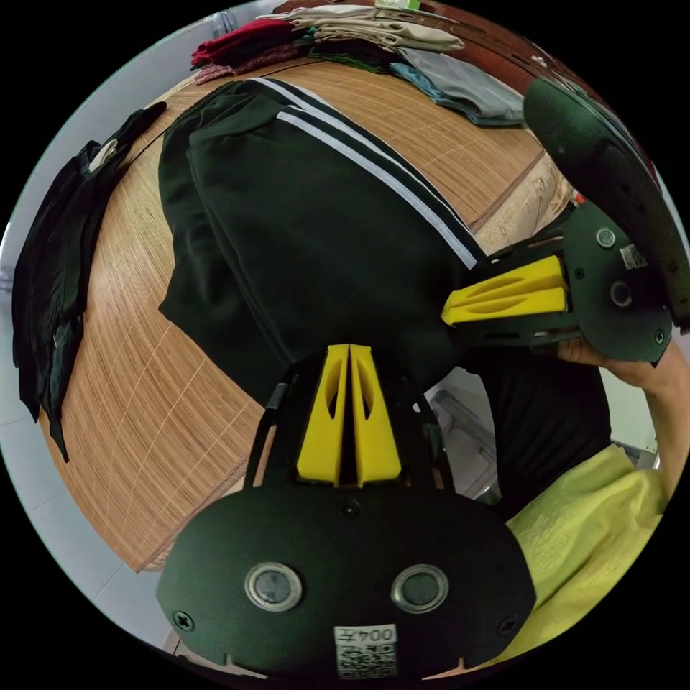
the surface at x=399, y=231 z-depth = 185 mm
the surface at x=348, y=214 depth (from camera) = 184 mm
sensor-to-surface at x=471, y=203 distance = 223 mm
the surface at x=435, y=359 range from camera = 192 mm
